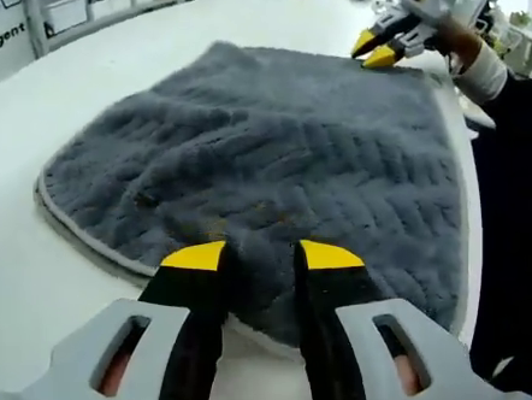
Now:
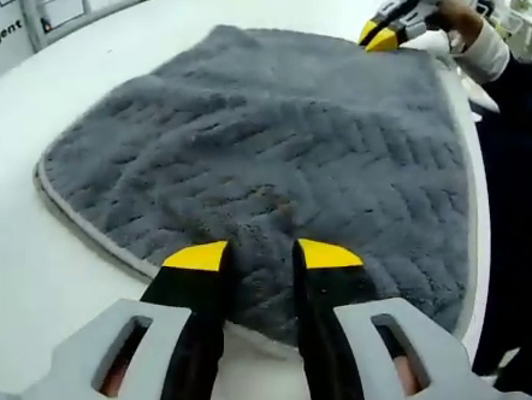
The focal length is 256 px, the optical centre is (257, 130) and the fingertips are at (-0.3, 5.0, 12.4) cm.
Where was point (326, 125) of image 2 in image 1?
[326, 141]
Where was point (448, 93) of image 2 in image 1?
[443, 112]
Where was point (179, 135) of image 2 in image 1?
[182, 150]
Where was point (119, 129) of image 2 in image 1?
[120, 145]
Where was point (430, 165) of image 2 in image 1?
[424, 182]
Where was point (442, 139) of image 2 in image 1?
[437, 155]
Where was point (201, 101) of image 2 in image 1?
[202, 116]
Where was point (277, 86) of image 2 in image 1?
[276, 103]
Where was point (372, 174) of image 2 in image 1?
[368, 189]
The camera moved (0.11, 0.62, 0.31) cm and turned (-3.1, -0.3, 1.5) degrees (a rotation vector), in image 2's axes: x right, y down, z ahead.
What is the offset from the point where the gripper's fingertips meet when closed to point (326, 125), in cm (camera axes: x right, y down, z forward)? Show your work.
Same point in image 1: (326, 141)
Lens distortion: small
Corrected for the turn = (326, 141) rotated by (3.1, 0.3, -1.5) degrees = (327, 125)
Parallax in x = 327 − 326 = 1 px, too small to triangulate
Estimated depth ≈ 17.7 cm
Right of the camera = (x − centre x) × depth ÷ focal length = (326 − 257) × 17.7 ÷ 256 = 4.8 cm
Down from the camera = (y − centre y) × depth ÷ focal length = (125 − 130) × 17.7 ÷ 256 = -0.3 cm
From the fingertips = (right, down, depth) − fingertips = (4.8, -0.3, 17.7) − (-0.3, 5.0, 12.4) = (5.1, -5.3, 5.3) cm
Between the fingers? no
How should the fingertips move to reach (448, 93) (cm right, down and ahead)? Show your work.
Same point in image 1: (443, 112)
Lens distortion: too large to triangulate
Estimated depth ≈ 23.5 cm
Right of the camera ≈ 22.3 cm
Down from the camera ≈ -4.3 cm
From the fingertips = (right, down, depth) − fingertips = (22.3, -4.3, 23.5) − (-0.3, 5.0, 12.4) = (22.6, -9.3, 11.1) cm
Between the fingers? no
